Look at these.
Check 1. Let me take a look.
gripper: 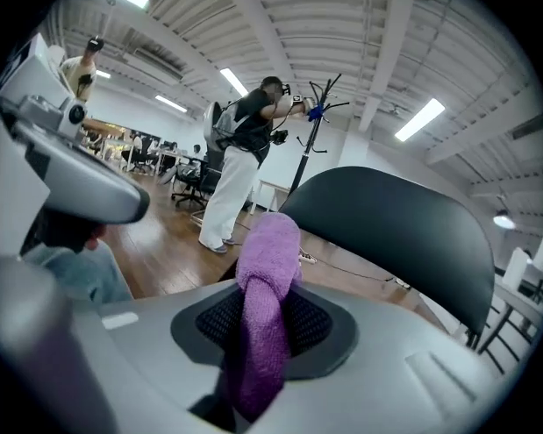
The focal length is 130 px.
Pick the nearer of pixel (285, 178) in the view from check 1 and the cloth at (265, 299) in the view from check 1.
The cloth at (265, 299) in the view from check 1.
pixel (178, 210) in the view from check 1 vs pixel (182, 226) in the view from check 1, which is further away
Pixel (178, 210) in the view from check 1.
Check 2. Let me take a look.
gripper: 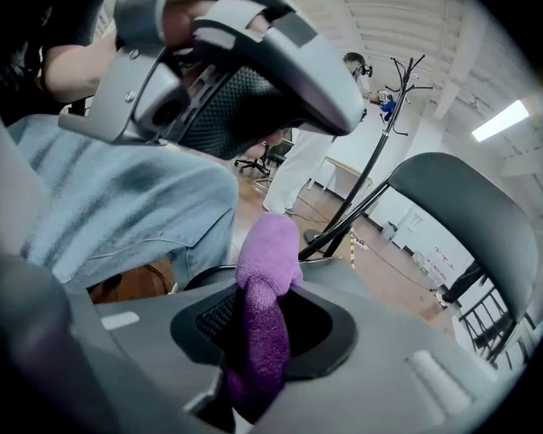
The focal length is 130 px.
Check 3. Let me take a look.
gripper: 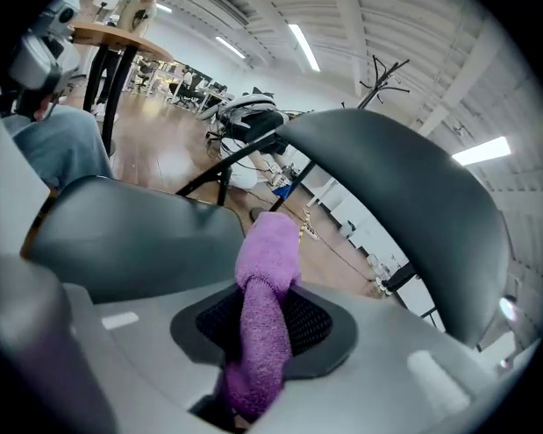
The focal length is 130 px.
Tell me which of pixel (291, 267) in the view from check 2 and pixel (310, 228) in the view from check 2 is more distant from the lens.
Pixel (310, 228) in the view from check 2.
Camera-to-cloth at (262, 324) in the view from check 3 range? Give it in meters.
0.06 m.
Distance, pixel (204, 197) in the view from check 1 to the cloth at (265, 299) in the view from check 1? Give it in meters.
2.26 m.
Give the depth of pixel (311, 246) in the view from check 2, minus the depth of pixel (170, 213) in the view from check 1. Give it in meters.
-1.13 m.
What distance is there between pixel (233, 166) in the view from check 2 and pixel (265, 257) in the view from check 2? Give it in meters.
2.19 m.
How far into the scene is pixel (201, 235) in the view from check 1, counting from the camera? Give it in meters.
1.08 m.
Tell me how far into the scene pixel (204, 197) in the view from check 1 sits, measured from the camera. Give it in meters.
2.01 m.
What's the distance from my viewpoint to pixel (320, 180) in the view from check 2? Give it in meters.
3.12 m.
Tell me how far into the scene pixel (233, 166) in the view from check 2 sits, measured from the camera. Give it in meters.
2.02 m.
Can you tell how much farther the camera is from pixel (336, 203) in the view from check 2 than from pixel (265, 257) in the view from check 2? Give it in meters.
2.42 m.
